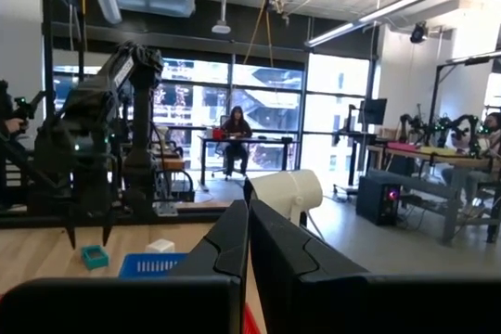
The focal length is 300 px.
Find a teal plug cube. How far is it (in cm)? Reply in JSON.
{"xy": [95, 258], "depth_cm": 54.5}
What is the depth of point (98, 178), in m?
0.459
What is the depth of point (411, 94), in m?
4.286
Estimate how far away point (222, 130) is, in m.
4.161
